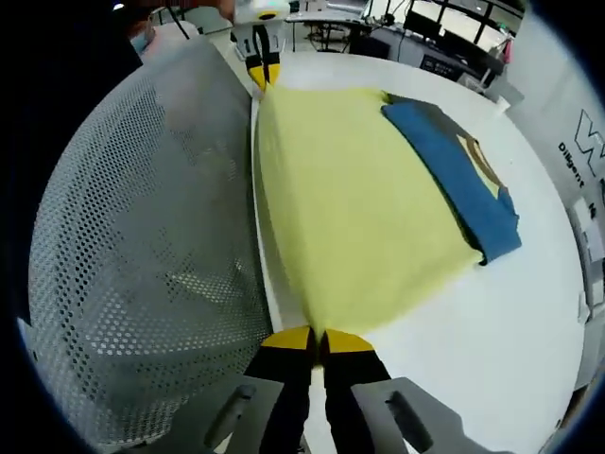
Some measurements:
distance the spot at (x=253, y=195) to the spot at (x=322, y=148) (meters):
0.10
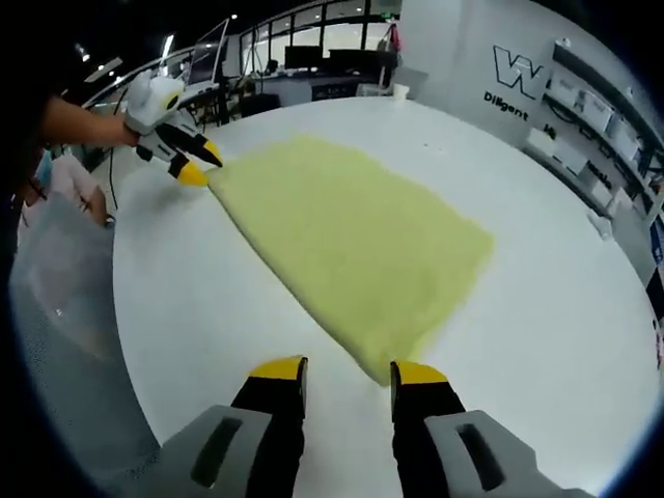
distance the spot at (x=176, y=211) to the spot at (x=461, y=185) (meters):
0.43
